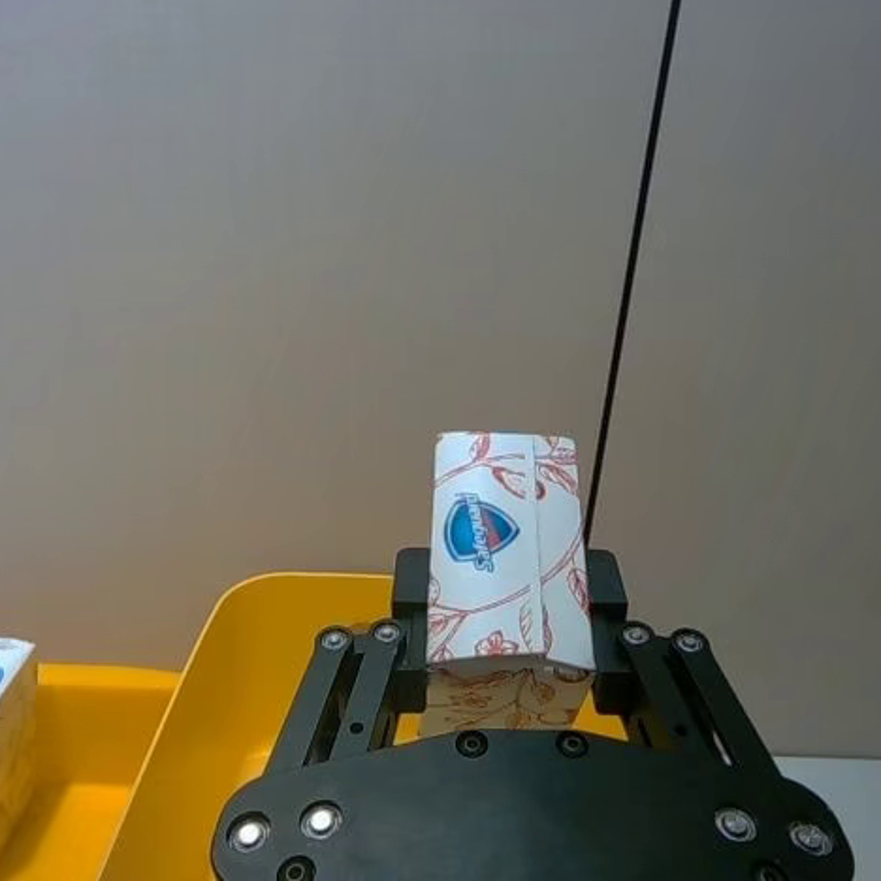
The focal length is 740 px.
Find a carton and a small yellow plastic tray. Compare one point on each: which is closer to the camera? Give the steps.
Carton: at (509, 625), depth ≈ 14.9 cm
Small yellow plastic tray: at (221, 725), depth ≈ 37.1 cm
Comparison: 14.9 < 37.1
Answer: carton
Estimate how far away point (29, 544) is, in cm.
39.6
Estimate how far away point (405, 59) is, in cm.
31.3
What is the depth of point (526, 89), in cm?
31.9
